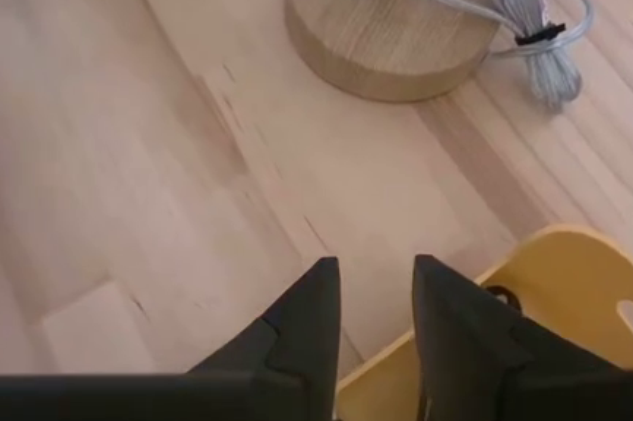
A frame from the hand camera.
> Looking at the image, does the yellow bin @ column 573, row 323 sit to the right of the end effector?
Yes
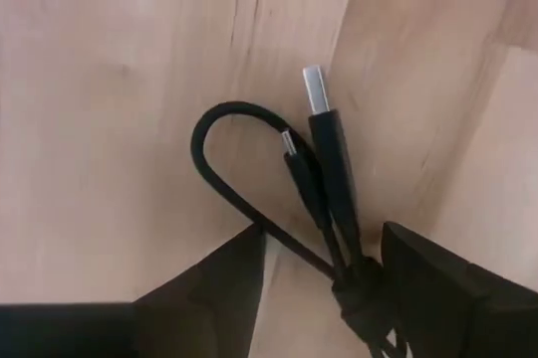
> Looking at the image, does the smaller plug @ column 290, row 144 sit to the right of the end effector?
No
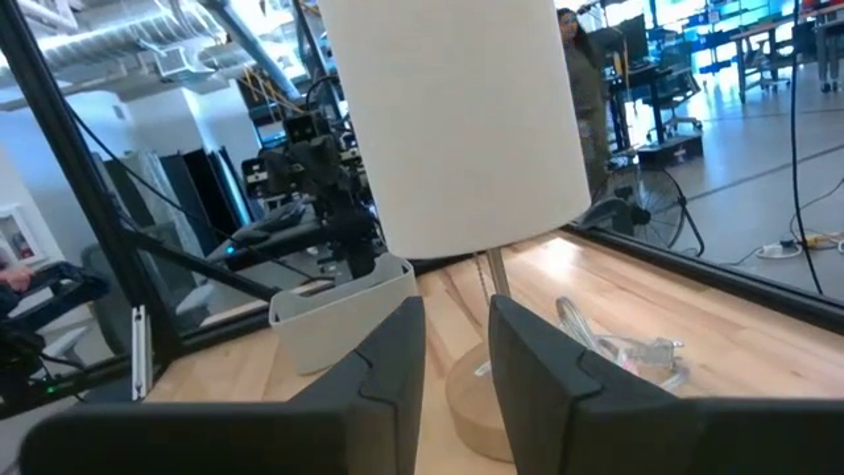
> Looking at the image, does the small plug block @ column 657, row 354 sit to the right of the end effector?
Yes
